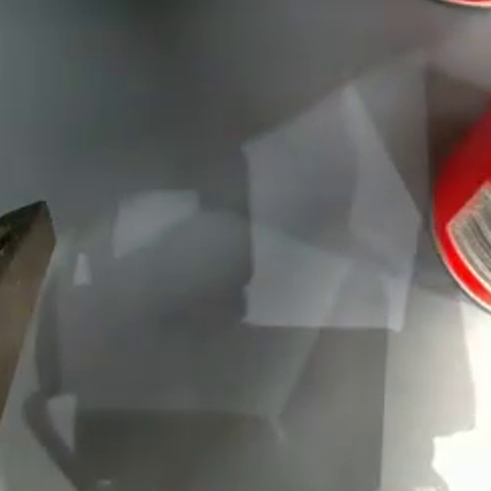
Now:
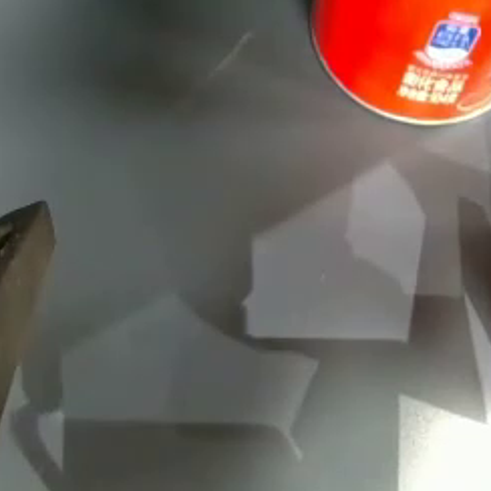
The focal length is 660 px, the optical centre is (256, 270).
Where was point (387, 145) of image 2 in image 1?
[437, 27]
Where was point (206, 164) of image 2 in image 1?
[271, 41]
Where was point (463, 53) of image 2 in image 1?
out of view
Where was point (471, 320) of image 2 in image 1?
out of view
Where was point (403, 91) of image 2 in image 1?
out of view
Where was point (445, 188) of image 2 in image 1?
out of view
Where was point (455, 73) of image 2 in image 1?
out of view
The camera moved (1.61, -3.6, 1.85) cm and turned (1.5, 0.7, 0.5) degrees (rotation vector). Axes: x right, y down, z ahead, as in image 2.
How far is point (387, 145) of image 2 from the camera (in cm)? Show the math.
Same point in image 1: (437, 27)
Lens distortion: small
With the camera's turn undone = (437, 27) rotated by (-1.5, -0.7, -0.5) degrees = (425, 46)
Shift in y = 46 − 145 = -99 px
Pixels from centre = 46 − 270 = -224 px
Depth = (focal length × move down − pixels from centre × move ahead) ÷ shift = (660 × (-3.6) − (-224) × 1.85) ÷ (-99) = (-2376 − (-414.4)) ÷ (-99) = -1961.6 ÷ (-99) = 19.8 cm
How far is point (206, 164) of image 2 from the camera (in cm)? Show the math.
Same point in image 1: (271, 41)
Lens distortion: small
With the camera's turn undone = (271, 41) rotated by (-1.5, -0.7, -0.5) degrees = (261, 60)
Shift in y = 60 − 164 = -104 px
Pixels from centre = 60 − 270 = -210 px
Depth = (focal length × move down − pixels from centre × move ahead) ÷ shift = (660 × (-3.6) − (-210) × 1.85) ÷ (-104) = (-2376 − (-388.5)) ÷ (-104) = -1987.5 ÷ (-104) = 19.1 cm
